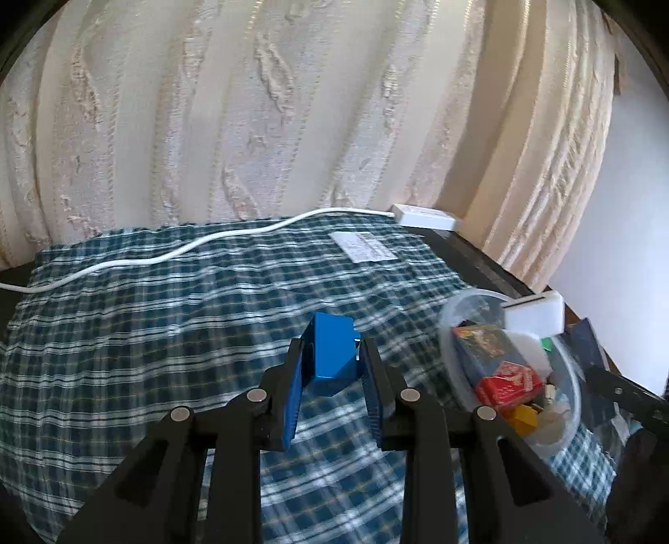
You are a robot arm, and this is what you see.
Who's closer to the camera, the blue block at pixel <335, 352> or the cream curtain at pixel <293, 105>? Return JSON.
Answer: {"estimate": "blue block"}
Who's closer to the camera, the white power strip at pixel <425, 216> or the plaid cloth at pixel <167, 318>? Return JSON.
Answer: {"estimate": "plaid cloth"}
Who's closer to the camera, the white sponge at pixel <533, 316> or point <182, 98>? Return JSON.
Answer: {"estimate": "point <182, 98>"}
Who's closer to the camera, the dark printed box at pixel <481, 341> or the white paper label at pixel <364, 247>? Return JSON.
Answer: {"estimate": "dark printed box"}
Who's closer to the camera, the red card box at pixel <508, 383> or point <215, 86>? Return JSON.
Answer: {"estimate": "red card box at pixel <508, 383>"}
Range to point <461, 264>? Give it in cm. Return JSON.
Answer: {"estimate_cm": 41.1}
